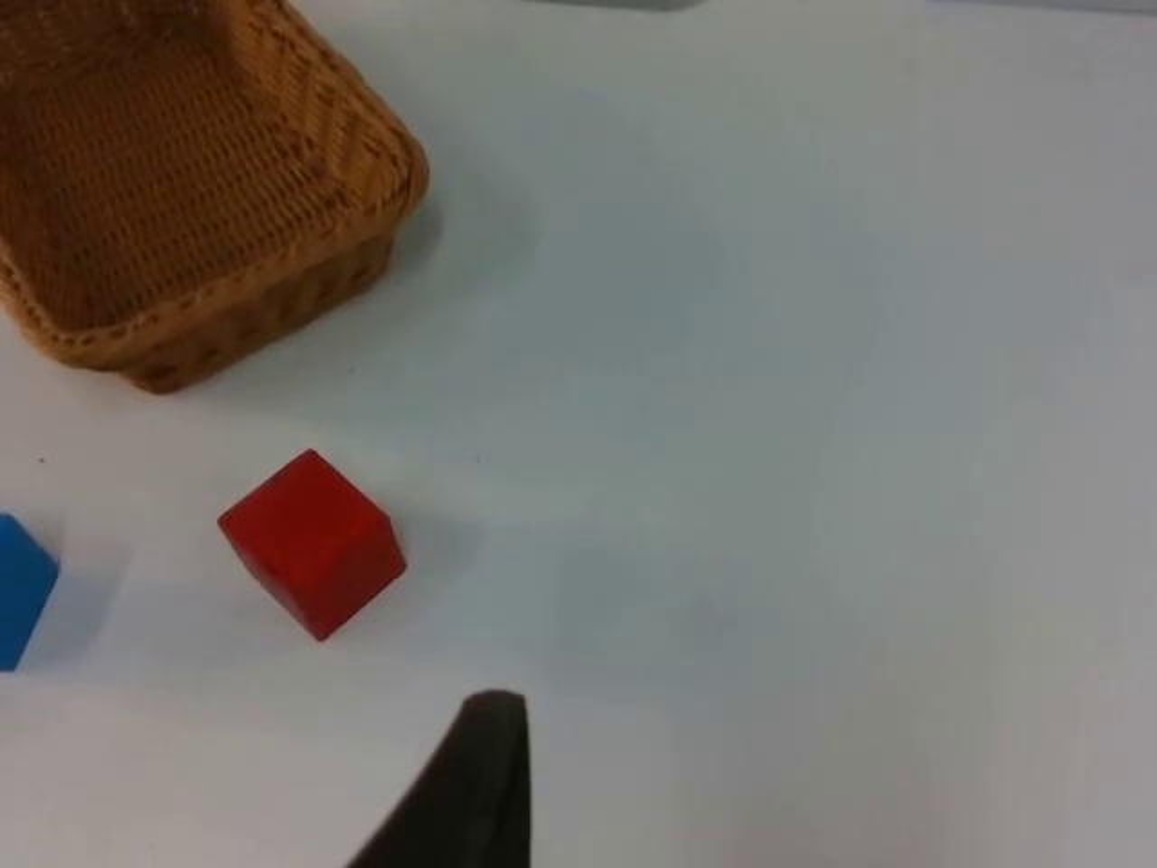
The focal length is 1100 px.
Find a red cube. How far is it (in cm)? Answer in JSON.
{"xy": [311, 537], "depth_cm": 43.1}
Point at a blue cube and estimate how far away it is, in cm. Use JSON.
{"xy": [29, 570], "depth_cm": 46.0}
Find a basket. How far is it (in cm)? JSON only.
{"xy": [210, 181], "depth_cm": 59.4}
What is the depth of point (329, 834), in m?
0.420
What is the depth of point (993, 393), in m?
0.517
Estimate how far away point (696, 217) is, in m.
0.583
